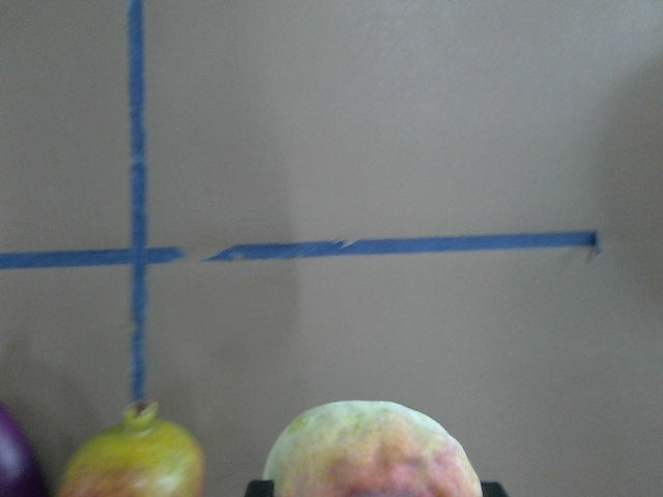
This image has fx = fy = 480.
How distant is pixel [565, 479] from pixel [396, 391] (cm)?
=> 12.9cm
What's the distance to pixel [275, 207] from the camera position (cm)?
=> 30.9cm
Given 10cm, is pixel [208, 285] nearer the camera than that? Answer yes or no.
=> no
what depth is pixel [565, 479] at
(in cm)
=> 31.8cm
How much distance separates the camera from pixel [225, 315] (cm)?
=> 30.4cm
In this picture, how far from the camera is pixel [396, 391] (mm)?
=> 311mm
